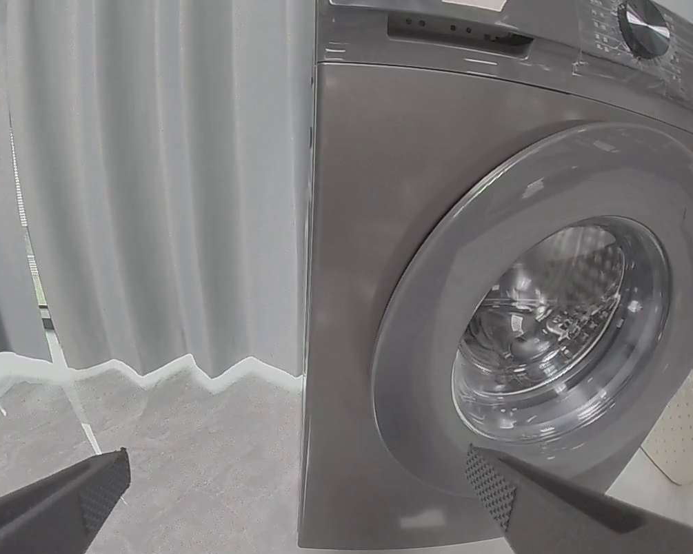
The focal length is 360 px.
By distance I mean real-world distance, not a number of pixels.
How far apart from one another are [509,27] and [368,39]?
0.366 feet

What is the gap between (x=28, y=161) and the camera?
2.012 feet

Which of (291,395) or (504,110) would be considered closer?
(504,110)

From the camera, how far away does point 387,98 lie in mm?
260

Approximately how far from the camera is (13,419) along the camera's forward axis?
0.64 m

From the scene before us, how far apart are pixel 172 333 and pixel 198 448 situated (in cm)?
34.2

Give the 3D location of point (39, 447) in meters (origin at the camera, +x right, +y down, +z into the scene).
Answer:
(-0.702, 0.412, 0.600)

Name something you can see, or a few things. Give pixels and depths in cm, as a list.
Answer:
- pleated curtain (109, 91): 61.7 cm

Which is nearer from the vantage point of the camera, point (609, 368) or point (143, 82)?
point (609, 368)

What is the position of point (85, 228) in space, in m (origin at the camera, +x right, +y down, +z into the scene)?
(-0.644, -0.123, 0.743)

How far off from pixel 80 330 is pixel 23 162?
47.8 centimetres

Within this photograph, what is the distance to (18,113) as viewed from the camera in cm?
56.1

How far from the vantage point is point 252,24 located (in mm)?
634

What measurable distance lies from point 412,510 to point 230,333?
0.63 metres

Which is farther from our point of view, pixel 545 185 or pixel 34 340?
pixel 34 340

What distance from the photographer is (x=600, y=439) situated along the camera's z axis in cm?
48.0

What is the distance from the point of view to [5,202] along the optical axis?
626 mm

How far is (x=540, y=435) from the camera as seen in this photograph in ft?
1.50
